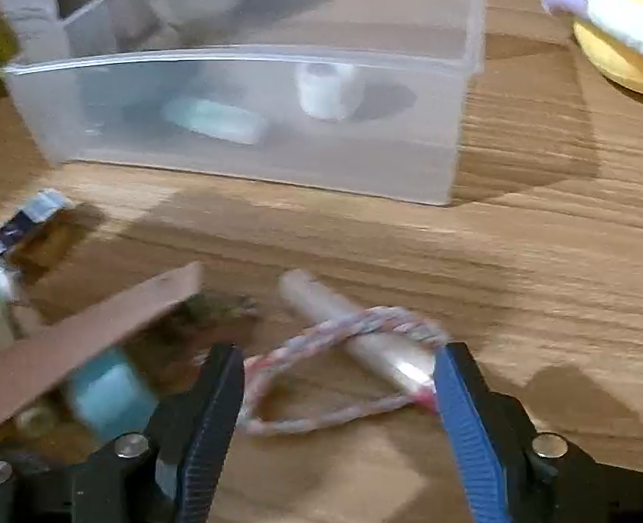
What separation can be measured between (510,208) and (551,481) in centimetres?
15.9

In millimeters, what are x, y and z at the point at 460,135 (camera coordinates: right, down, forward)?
(55, -50, 178)

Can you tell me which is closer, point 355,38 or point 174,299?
point 174,299

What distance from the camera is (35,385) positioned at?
145mm

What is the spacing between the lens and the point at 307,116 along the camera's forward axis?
0.632 ft

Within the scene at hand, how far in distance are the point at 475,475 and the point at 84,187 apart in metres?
0.259

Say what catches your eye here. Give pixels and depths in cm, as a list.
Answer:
- brown card (77, 351): 14.7 cm
- pale tube (386, 357): 15.1 cm
- bin (421, 166): 19.6 cm

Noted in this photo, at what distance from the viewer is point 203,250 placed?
0.691 ft

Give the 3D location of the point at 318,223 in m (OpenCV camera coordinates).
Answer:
(-0.001, -0.017, 0.214)

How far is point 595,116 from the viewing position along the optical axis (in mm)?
246

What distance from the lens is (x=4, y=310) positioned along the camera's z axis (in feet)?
0.611

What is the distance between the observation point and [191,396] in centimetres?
9.2

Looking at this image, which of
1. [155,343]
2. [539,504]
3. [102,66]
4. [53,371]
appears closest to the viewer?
[539,504]

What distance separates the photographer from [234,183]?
238 mm

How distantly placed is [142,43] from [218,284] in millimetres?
234

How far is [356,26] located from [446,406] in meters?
0.280

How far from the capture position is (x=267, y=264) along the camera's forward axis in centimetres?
20.1

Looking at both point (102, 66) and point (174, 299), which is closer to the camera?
point (174, 299)
